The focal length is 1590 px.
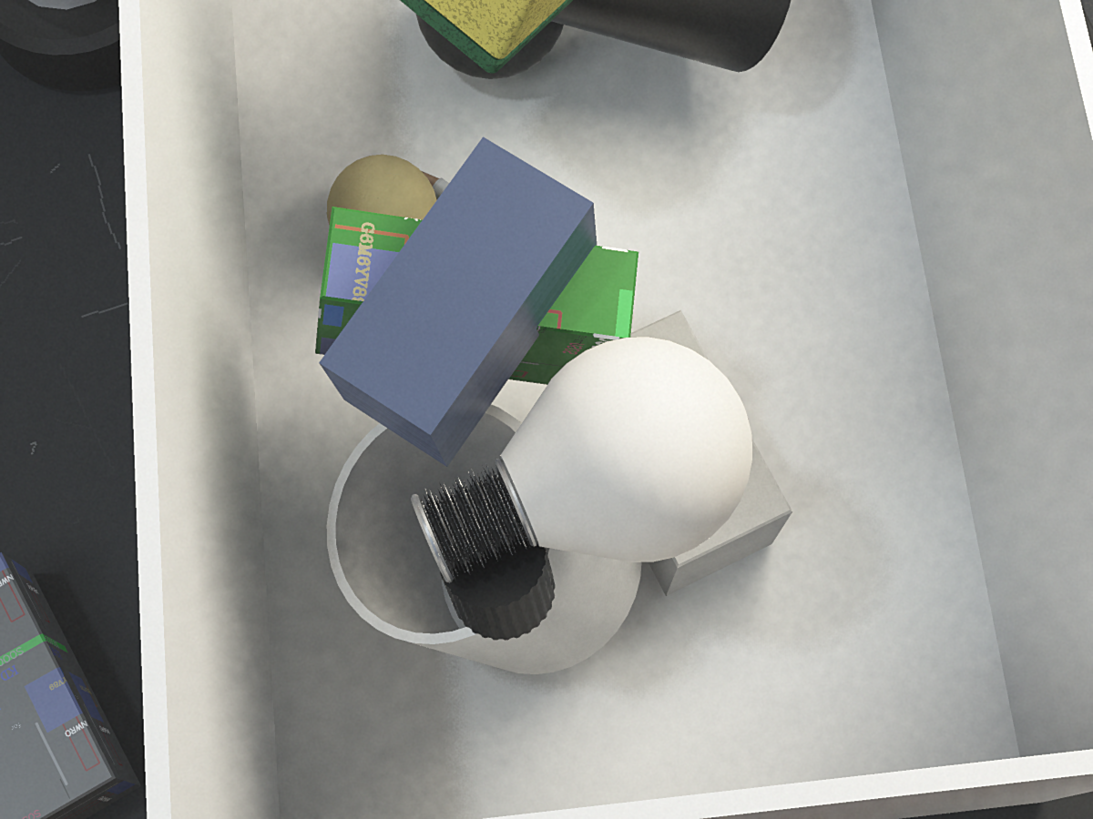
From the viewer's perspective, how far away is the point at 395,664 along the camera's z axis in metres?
0.545

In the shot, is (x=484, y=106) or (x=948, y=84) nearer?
(x=948, y=84)

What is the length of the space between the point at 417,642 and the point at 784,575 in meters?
0.155

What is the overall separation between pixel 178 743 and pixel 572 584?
0.134 metres

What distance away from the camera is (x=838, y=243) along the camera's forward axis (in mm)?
593

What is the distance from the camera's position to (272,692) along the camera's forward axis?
1.777ft

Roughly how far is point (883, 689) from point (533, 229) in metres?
0.221

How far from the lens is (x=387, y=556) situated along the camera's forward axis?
50.7 cm

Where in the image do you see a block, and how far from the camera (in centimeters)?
(462, 301), 41.9 centimeters

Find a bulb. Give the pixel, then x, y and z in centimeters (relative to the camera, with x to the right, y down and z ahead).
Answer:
(607,463), at (1.5, 1.3, 39.2)

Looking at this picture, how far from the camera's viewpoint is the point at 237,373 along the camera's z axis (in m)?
0.537

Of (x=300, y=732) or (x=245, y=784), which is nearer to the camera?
(x=245, y=784)

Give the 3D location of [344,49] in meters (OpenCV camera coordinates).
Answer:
(-0.078, -0.139, 0.616)

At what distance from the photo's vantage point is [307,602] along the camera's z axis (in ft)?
1.808

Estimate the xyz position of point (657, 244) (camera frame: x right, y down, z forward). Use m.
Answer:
(0.041, -0.062, 0.593)

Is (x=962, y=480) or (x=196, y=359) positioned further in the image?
(x=962, y=480)

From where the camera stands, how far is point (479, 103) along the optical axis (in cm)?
61.0

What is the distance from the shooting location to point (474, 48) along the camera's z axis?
471 mm

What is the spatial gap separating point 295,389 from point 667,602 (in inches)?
6.05
